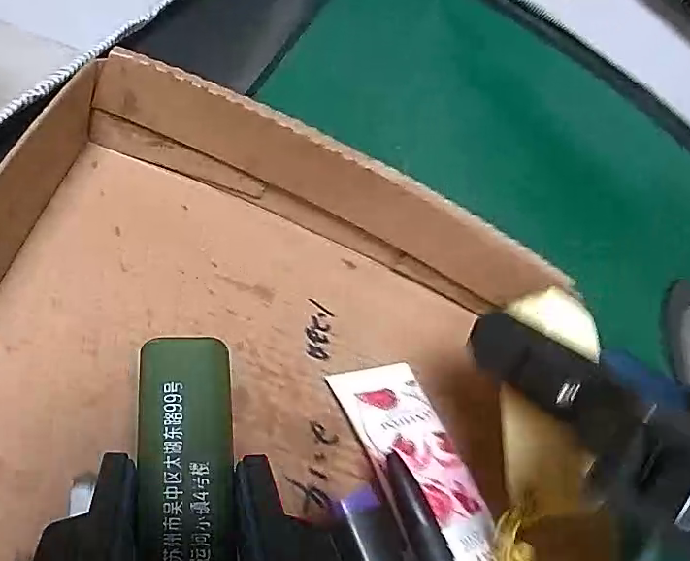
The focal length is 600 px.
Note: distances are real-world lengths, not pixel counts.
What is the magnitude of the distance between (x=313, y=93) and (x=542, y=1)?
109.0 centimetres

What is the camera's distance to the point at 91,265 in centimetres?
16.9

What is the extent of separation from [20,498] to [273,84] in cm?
23.8

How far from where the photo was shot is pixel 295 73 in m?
0.313

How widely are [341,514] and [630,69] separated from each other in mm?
1364

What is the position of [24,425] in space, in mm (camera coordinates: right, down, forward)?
(-79, 37, 131)

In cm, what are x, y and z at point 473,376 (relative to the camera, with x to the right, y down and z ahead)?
(5.0, 3.5, 22.4)

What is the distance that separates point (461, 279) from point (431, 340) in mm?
29

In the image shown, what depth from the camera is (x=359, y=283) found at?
220mm

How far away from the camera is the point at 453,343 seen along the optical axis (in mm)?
229

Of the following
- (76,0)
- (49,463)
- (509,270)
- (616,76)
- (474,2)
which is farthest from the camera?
(76,0)

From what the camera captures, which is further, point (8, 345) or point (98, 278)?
point (98, 278)

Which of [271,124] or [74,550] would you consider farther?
[271,124]

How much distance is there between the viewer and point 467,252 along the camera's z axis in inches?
8.97

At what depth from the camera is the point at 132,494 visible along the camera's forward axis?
0.330 ft

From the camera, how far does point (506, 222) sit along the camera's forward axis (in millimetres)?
313

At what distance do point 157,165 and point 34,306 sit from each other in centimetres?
7.6

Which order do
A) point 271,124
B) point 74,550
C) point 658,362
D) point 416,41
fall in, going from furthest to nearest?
point 416,41 → point 658,362 → point 271,124 → point 74,550

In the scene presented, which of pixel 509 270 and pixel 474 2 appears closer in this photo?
pixel 509 270

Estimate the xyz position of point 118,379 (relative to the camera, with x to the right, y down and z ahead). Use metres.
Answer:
(-0.061, 0.027, 0.152)

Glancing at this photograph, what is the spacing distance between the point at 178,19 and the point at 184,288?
183 mm

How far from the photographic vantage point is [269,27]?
1.072 ft

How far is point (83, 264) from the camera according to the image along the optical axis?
0.550ft
